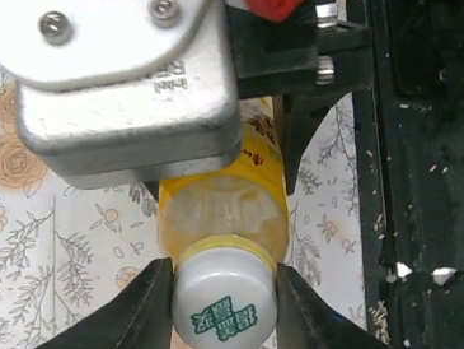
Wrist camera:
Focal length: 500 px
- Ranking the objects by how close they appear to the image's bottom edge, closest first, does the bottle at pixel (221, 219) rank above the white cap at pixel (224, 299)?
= no
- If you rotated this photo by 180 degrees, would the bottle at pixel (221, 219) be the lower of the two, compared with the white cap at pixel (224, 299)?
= yes
